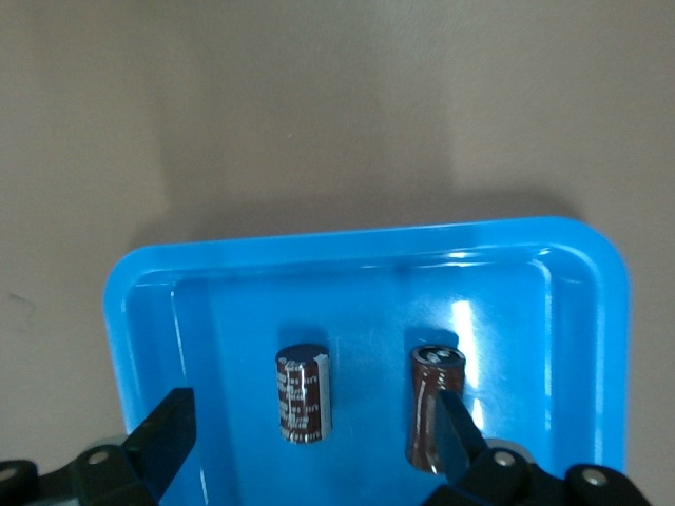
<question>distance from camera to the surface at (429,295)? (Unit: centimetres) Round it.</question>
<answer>approximately 22 centimetres</answer>
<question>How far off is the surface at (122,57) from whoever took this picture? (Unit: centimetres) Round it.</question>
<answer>approximately 23 centimetres</answer>
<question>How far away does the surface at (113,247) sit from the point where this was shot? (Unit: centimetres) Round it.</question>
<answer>approximately 25 centimetres</answer>
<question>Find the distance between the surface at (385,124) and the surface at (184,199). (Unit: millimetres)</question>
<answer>approximately 122 millimetres</answer>
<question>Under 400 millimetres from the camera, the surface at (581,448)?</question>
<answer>yep</answer>
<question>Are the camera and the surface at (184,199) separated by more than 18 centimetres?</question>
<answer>yep</answer>
